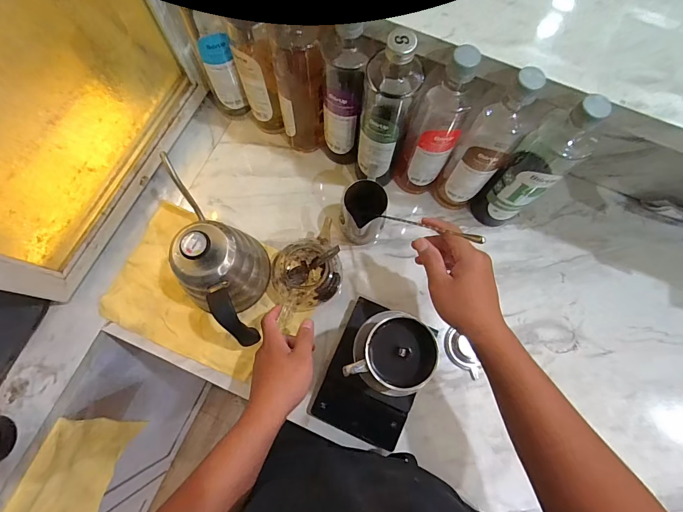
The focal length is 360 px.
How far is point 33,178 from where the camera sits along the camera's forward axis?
1.430ft

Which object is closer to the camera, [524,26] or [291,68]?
[524,26]

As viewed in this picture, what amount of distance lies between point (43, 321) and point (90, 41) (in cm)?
41.6

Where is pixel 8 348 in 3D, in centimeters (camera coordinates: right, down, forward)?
(-49.5, 13.8, 53.8)

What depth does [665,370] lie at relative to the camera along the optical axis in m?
0.57

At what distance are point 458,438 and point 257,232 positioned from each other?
0.45 metres

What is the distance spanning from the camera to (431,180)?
1.920ft

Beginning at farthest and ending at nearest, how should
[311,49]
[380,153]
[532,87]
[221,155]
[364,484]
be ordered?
[221,155] > [380,153] > [311,49] > [532,87] > [364,484]

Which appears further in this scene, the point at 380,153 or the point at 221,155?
the point at 221,155

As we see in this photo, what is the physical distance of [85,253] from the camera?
0.54m

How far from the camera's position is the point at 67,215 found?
0.49 metres

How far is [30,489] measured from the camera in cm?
54.1

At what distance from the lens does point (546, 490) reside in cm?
33.8

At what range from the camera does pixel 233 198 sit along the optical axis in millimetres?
624

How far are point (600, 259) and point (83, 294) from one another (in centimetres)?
84.9

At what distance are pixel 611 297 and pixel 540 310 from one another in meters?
0.12

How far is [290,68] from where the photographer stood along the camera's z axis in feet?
1.60

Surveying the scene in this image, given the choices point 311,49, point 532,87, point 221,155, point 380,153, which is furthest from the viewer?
point 221,155

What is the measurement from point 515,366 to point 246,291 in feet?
1.20

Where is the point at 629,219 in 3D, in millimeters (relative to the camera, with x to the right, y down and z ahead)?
(506, -65, 638)

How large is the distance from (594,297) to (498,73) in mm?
402

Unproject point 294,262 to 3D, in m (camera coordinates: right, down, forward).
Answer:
(-0.076, 0.010, 0.585)

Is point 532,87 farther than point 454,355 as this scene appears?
No
